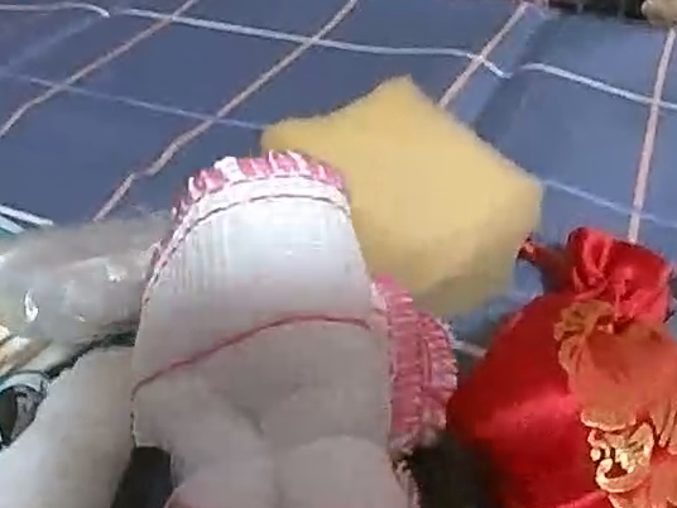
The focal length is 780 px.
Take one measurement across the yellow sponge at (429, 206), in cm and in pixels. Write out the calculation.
Actual size ~ 6.8 cm
Endpoints: (318, 117), (511, 272)
Apparent size = sqrt((511 - 318)**2 + (272 - 117)**2) = 248 px
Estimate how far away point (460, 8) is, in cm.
40.1
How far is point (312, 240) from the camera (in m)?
0.12
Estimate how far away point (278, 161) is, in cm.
12.8
